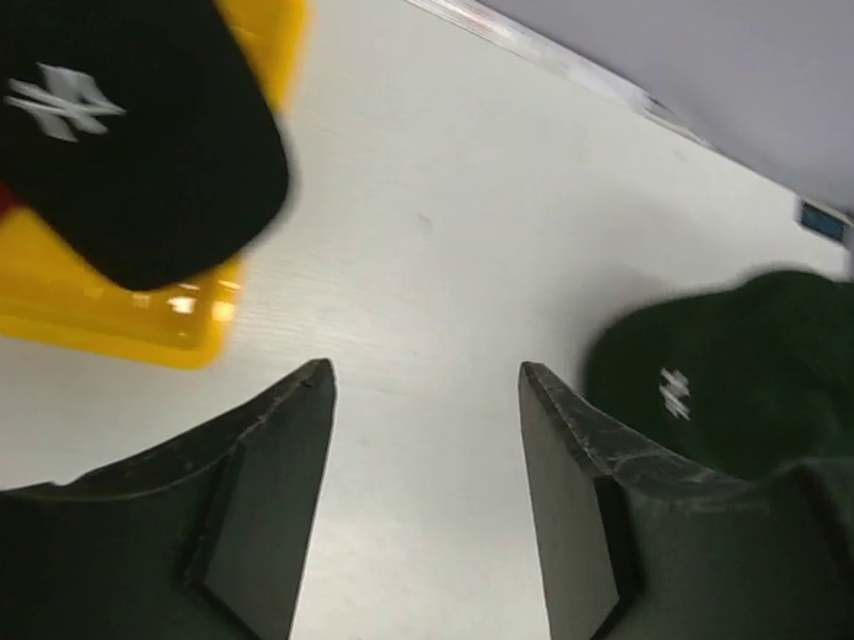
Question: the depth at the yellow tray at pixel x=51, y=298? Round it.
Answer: Approx. 34 cm

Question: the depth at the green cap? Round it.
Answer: Approx. 36 cm

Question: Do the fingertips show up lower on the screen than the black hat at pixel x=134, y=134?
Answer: Yes

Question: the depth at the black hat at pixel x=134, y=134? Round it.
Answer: Approx. 29 cm

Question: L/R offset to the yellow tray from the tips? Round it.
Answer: Left 23 cm

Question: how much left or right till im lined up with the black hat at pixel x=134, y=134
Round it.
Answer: Left 15 cm

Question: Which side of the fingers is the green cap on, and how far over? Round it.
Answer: Right 22 cm

